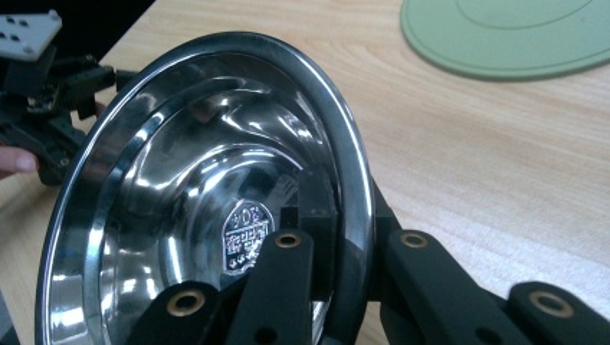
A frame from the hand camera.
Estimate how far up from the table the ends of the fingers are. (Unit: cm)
7.4 centimeters

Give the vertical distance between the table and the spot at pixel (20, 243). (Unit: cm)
0.0 centimeters

